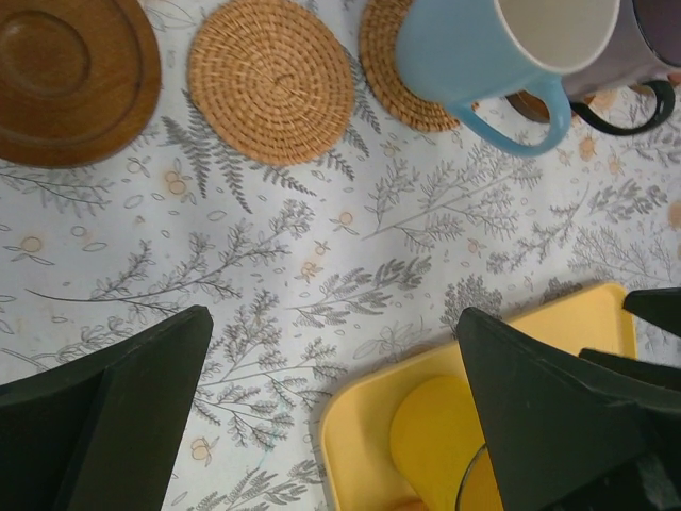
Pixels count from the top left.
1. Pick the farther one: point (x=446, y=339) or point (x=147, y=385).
point (x=446, y=339)
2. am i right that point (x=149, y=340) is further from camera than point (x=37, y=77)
nope
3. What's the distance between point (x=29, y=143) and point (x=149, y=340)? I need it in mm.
161 mm
